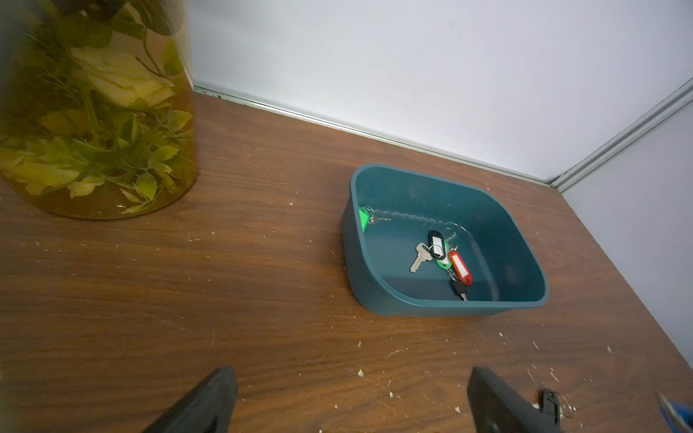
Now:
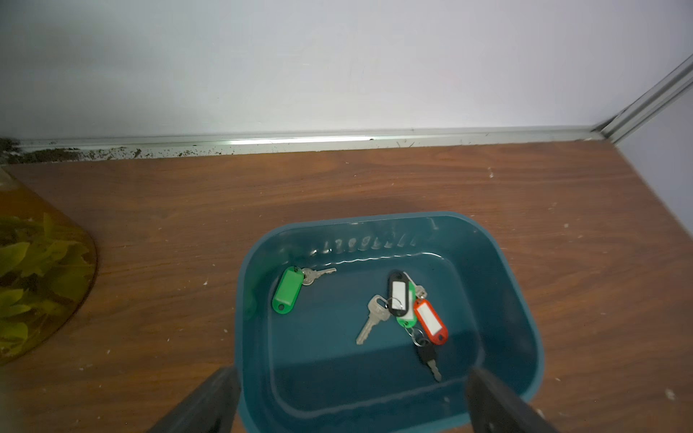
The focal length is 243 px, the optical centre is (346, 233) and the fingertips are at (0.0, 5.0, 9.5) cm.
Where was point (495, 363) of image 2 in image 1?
[507, 298]
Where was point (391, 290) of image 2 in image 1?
[431, 241]
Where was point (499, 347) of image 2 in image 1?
[510, 290]
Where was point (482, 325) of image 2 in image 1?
[496, 277]
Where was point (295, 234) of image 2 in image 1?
[379, 174]
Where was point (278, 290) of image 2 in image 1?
[360, 218]
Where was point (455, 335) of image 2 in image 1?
[477, 282]
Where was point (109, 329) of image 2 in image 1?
[212, 216]
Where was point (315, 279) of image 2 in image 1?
[376, 221]
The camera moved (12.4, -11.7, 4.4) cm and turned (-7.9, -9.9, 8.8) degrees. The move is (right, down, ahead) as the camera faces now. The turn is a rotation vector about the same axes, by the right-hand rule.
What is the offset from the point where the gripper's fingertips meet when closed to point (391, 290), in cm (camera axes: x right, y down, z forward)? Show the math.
Same point in image 1: (431, 241)
Lens distortion: small
Corrected for the turn = (431, 241) rotated by (7.9, 9.9, -8.8) degrees = (480, 189)
Disparity in y = 189 − 290 = -101 px
Pixels from centre = 189 − 233 = -44 px
Depth = (focal length × move down − pixels from centre × move ahead) ÷ disparity = (243 × (-11.7) − (-44) × 4.4) ÷ (-101) = (-2843.1 − (-193.6)) ÷ (-101) = -2649.5 ÷ (-101) = 26.2 cm
Right of the camera ≈ 4.8 cm
Down from the camera ≈ 5.7 cm
Offset = (right, down, depth) − fingertips = (4.8, 5.7, 26.2) − (0.0, 5.0, 9.5) = (4.8, 0.7, 16.7) cm
Between the fingers? no
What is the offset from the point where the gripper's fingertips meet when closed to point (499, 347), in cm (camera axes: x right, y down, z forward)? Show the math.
Same point in image 1: (510, 290)
Lens distortion: small
Corrected for the turn = (510, 290) rotated by (7.9, 9.9, -8.8) degrees = (582, 229)
Disparity in y = 229 − 347 = -118 px
Pixels from centre = 229 − 233 = -4 px
Depth = (focal length × move down − pixels from centre × move ahead) ÷ disparity = (243 × (-11.7) − (-4) × 4.4) ÷ (-118) = (-2843.1 − (-17.6)) ÷ (-118) = -2825.5 ÷ (-118) = 23.9 cm
Right of the camera ≈ 15.0 cm
Down from the camera ≈ 10.5 cm
Offset = (right, down, depth) − fingertips = (15.0, 10.5, 23.9) − (0.0, 5.0, 9.5) = (15.0, 5.5, 14.4) cm
Between the fingers? no
